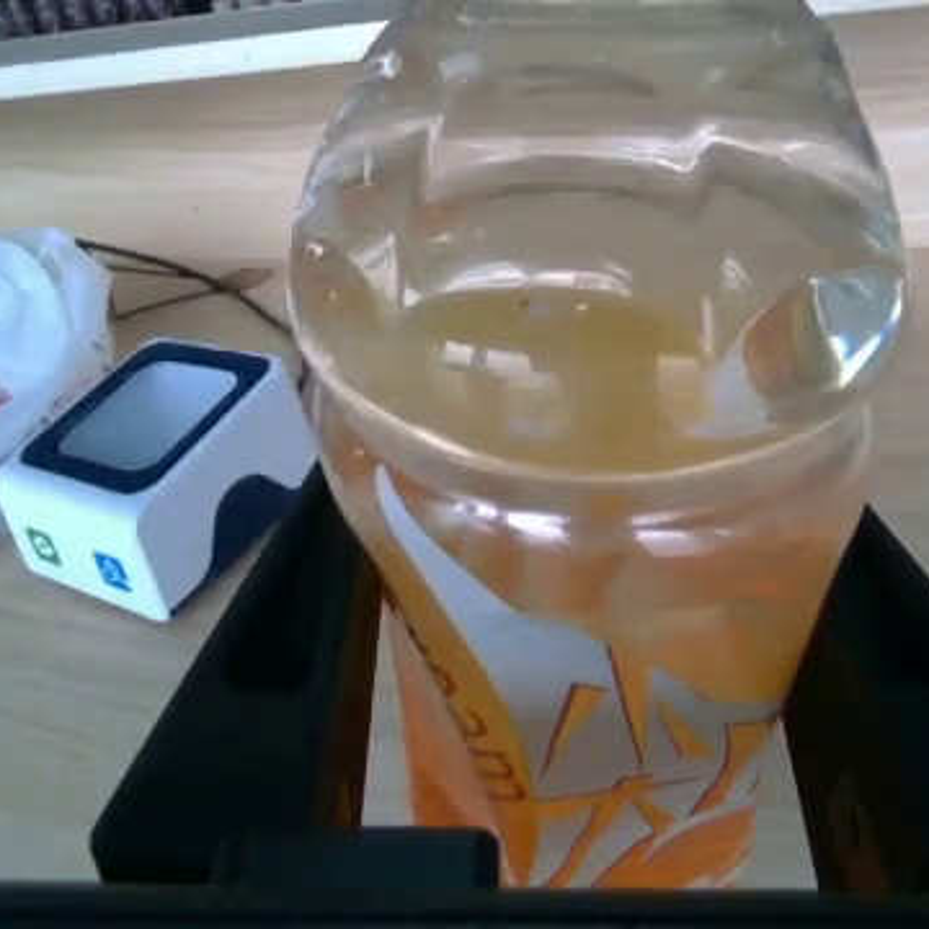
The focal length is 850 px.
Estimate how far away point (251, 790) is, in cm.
7.1
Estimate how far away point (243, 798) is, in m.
0.07
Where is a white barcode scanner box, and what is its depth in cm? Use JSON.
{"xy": [143, 491], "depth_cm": 32.9}
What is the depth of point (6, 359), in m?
0.54
